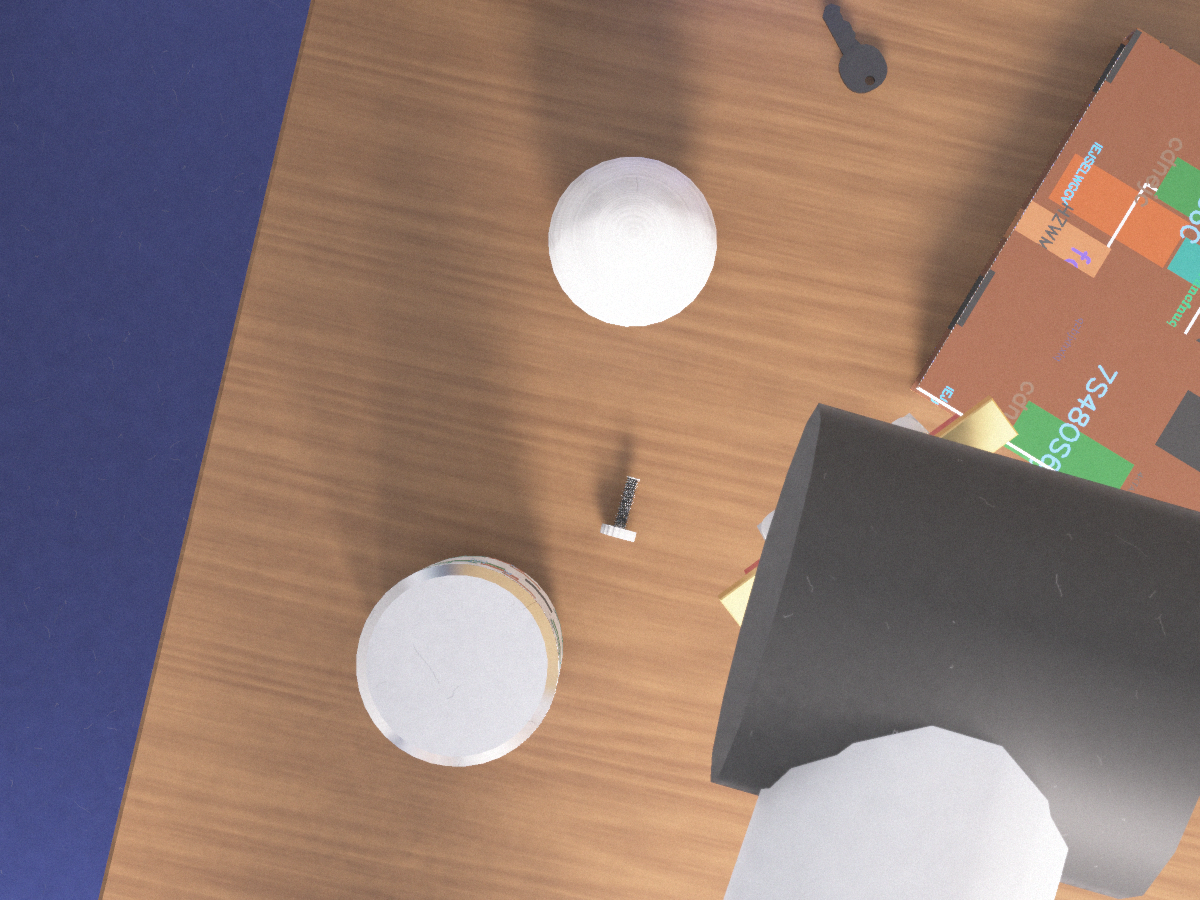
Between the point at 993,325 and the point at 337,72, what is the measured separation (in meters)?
0.285

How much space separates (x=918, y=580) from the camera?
0.608m

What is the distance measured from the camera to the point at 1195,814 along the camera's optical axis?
100.3 cm

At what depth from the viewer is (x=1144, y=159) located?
3.213 ft

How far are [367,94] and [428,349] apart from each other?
0.107 m

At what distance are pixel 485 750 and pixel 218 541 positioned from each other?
0.573ft

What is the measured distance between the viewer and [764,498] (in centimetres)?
100.5

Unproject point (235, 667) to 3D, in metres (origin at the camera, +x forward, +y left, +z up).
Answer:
(1.004, 0.149, -0.089)

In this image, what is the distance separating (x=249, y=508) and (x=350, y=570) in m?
0.048

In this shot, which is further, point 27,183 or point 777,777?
point 27,183

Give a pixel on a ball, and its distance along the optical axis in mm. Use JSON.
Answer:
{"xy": [632, 241], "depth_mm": 939}

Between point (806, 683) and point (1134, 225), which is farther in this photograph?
point (1134, 225)

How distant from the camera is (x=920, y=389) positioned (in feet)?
3.276

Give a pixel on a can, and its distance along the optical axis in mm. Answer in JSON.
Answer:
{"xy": [460, 660], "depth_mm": 894}

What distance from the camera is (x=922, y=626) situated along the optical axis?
0.606 meters

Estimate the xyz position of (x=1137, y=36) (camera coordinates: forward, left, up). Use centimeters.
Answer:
(98.0, -21.4, 16.5)

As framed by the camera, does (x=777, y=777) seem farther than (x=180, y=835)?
No

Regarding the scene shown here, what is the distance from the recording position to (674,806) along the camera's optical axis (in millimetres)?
1003

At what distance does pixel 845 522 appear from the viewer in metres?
0.612
